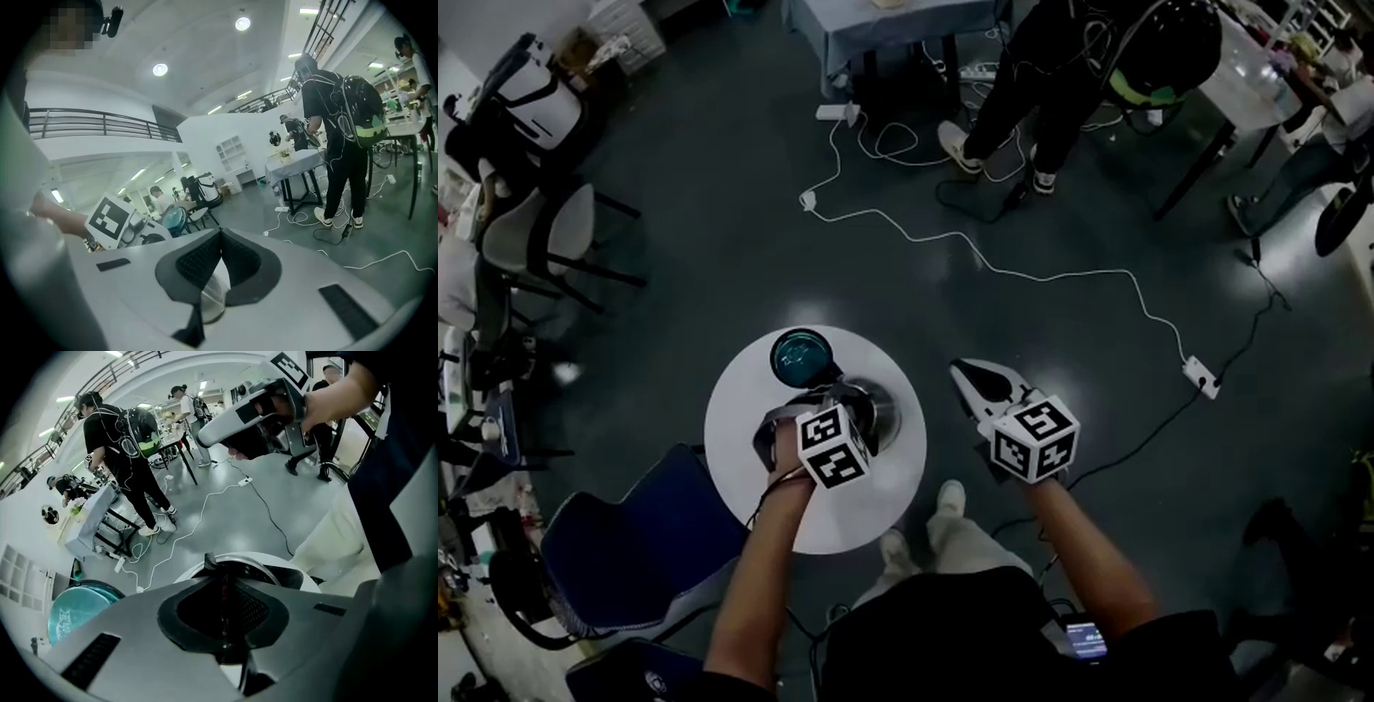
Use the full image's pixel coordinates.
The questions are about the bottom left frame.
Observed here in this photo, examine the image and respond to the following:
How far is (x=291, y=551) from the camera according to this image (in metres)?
0.950

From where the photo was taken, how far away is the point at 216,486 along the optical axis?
170.0 centimetres

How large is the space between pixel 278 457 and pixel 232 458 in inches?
42.44

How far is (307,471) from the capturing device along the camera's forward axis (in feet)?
5.150

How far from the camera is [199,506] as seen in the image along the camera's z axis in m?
1.519

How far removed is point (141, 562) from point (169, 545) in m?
0.470

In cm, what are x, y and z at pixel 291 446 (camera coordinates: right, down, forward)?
(10.2, -11.2, 10.9)

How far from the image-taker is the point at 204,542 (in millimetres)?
1194

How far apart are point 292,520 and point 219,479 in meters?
1.356

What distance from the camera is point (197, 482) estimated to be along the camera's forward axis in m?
1.858

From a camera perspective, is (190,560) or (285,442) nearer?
(285,442)

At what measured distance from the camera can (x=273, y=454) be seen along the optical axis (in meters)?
2.025

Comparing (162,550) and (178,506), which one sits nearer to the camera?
(162,550)

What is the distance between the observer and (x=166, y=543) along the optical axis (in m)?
1.261

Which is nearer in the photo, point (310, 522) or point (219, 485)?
point (310, 522)

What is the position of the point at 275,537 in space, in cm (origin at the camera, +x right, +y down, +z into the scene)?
(63.3, 13.2, 107.4)

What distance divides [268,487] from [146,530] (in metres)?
1.962
